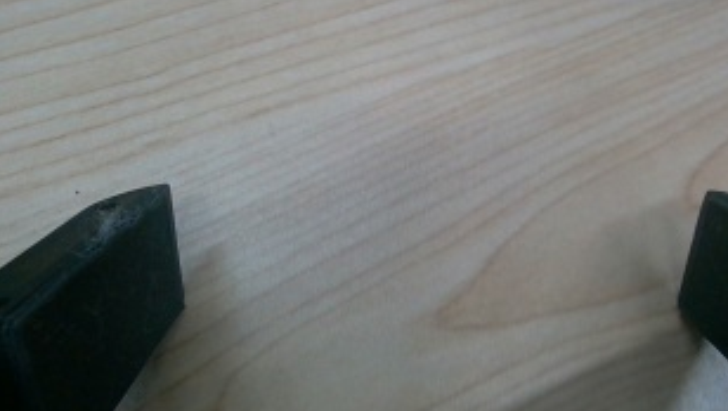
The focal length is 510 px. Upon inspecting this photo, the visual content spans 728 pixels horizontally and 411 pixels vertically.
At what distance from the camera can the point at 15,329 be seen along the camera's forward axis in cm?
5.4

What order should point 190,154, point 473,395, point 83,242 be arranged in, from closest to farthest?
point 83,242 → point 473,395 → point 190,154

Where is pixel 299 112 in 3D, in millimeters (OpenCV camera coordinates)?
(-14, -21, 114)

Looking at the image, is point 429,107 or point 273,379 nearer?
point 273,379

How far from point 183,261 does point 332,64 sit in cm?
5.5

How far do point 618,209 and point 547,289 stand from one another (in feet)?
0.077

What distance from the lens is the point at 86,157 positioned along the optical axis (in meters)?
0.112

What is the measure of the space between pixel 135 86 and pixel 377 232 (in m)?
0.066

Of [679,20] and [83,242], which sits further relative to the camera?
[679,20]

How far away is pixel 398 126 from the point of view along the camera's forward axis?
11.2cm

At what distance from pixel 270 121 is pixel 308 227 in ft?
0.088

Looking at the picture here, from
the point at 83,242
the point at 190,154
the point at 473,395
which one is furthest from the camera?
the point at 190,154

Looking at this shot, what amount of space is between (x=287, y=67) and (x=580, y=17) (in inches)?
2.85

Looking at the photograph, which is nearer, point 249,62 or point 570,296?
point 570,296

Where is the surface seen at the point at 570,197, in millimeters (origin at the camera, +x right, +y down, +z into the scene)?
(43, -2, 104)

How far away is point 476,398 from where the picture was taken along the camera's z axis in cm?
9.0

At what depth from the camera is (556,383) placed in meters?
0.090

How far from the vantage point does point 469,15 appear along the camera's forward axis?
124mm

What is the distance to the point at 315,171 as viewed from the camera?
0.355 feet

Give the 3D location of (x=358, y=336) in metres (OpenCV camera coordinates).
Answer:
(-0.001, 0.024, 0.095)

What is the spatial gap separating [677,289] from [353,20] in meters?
0.092

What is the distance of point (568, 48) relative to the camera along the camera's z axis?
0.119 meters

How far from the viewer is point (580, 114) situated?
0.111 meters
